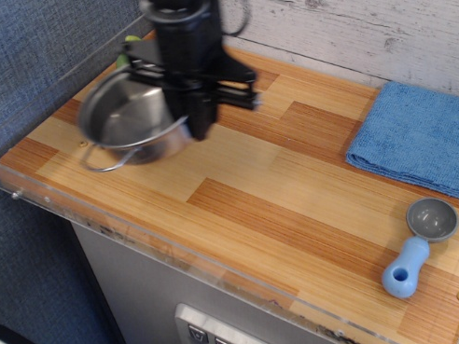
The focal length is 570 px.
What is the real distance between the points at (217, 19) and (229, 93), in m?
0.051
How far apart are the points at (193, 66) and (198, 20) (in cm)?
3.1
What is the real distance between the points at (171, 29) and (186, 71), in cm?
3.3
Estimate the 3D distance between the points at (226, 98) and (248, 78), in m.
0.029
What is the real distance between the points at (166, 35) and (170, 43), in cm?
0.6
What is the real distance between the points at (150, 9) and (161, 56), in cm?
3.7
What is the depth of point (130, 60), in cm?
40.4
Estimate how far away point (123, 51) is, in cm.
39.5
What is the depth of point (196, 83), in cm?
39.8
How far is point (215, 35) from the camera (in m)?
0.389
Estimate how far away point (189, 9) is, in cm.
34.4
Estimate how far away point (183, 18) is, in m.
0.342
